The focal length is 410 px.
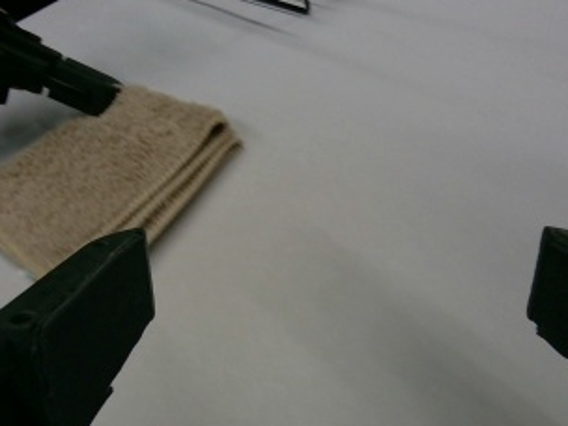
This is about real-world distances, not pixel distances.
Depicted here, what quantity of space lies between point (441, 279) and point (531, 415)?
53 mm

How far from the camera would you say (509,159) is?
0.183m

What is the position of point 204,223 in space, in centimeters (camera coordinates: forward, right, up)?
(20.7, -4.0, -0.5)

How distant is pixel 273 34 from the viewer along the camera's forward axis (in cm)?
30.2

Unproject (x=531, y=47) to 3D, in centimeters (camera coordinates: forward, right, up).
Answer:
(22.4, 14.1, 9.4)

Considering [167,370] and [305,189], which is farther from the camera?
[305,189]

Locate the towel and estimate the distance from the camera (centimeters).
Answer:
(92, 178), 22.9 centimeters

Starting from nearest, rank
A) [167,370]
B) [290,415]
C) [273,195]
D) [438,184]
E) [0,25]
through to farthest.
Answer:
[290,415]
[167,370]
[438,184]
[273,195]
[0,25]

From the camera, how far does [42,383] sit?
0.059 m

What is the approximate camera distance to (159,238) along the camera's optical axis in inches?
8.21

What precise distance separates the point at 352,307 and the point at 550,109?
14.2 centimetres

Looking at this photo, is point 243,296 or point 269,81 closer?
point 243,296

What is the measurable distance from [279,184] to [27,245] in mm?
130

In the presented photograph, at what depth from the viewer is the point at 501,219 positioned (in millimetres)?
166

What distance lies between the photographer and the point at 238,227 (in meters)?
0.200

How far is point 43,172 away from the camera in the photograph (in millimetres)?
243

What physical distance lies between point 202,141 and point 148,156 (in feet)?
0.102

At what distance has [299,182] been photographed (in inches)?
8.17
